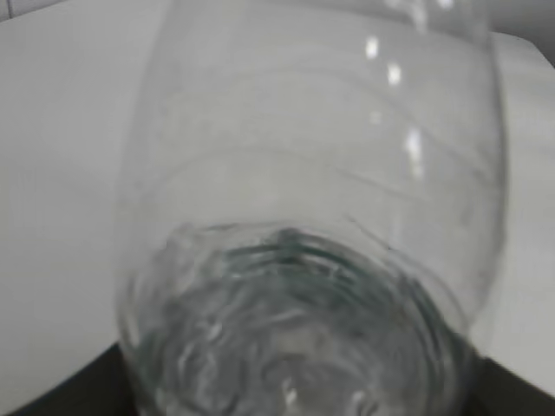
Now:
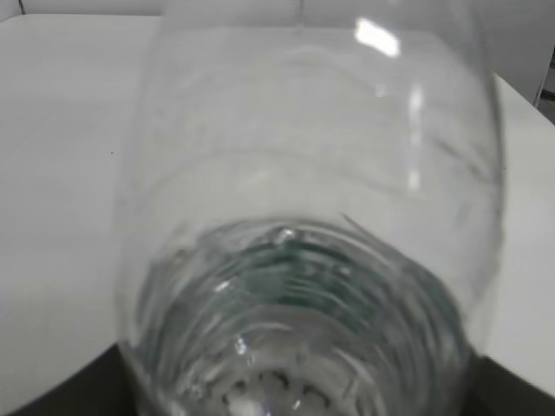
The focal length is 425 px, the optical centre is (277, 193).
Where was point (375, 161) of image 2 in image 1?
[457, 116]
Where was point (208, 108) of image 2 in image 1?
[333, 58]
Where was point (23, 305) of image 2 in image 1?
[224, 135]
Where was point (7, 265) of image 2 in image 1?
[209, 115]
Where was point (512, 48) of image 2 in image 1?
out of view
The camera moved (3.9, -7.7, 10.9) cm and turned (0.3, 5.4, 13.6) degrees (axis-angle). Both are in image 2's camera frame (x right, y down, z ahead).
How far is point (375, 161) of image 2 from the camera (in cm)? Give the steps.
Match in image 1: (457, 116)
Lens distortion: small
Without the rotation = (457, 116) rotated by (-0.3, -5.4, -13.6) degrees = (390, 87)
Parallax in y = 87 − 161 = -74 px
Pixels from centre = 87 − 193 = -106 px
Depth = (focal length × move down − pixels from centre × move ahead) / parallax = (425 × (-7.7) − (-106) × 10.9) / (-74) = (-3272.5 − (-1155.4)) / (-74) = -2117.1 / (-74) = 28.6 cm
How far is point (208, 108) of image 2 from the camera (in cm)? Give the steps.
Match in image 1: (333, 58)
Lens distortion: small
Without the rotation = (333, 58) rotated by (-0.3, -5.4, -13.6) degrees = (260, 56)
Parallax in x = 260 − 208 = 52 px
Pixels from centre = 260 − 277 = -17 px
Depth = (focal length × move right − pixels from centre × move ahead) / parallax = (425 × 3.9 − (-17) × 10.9) / 52 = (1657.5 − (-185.3)) / 52 = 1842.8 / 52 = 35.4 cm
